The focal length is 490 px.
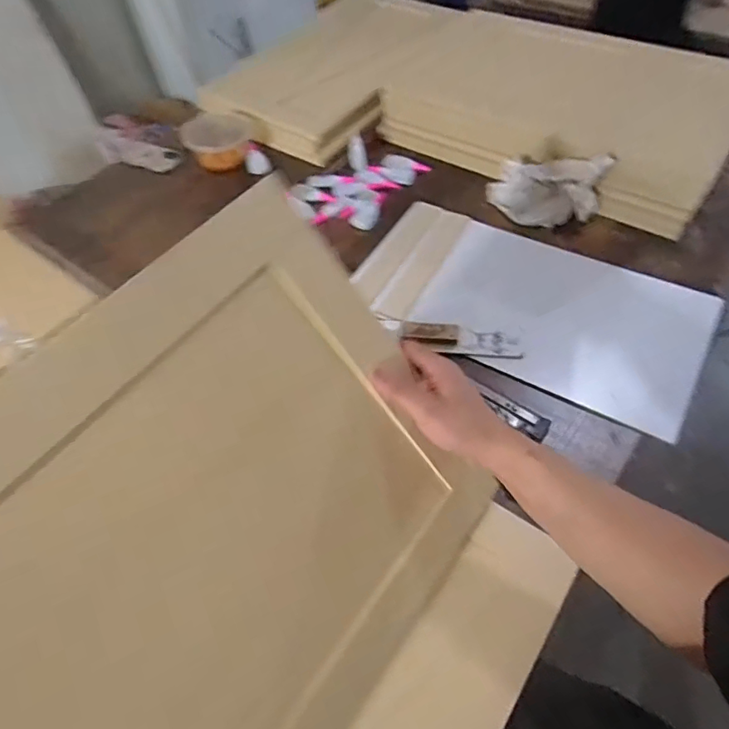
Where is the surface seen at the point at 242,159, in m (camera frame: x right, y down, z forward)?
(-0.275, -0.463, 1.118)

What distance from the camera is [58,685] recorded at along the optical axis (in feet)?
1.465

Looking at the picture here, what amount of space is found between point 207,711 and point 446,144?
1055 mm

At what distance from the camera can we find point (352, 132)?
3.401 ft

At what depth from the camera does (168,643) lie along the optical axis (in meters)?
0.530

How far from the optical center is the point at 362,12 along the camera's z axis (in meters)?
1.297

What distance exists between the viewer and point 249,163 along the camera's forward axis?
3.671ft

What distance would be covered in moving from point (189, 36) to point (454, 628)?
2416 mm

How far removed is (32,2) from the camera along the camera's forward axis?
1996 millimetres

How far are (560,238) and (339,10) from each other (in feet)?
3.031

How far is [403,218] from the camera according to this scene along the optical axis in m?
1.005

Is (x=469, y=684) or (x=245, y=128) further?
(x=245, y=128)

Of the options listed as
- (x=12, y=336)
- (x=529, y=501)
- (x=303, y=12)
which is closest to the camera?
(x=529, y=501)

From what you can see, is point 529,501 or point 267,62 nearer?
point 529,501

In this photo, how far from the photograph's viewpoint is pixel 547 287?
75.3 cm

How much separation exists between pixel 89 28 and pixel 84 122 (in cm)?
37.2

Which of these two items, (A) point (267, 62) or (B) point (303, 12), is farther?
(B) point (303, 12)

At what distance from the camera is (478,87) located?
1.184m

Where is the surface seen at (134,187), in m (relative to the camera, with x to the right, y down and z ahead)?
(-0.505, -0.390, 1.086)

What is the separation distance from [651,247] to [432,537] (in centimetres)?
74.4

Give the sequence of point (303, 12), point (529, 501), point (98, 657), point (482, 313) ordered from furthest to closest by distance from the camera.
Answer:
point (303, 12) → point (482, 313) → point (98, 657) → point (529, 501)

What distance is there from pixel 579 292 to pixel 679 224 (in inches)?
12.53

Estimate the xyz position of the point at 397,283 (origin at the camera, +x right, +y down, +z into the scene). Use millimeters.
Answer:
(59, -146, 890)
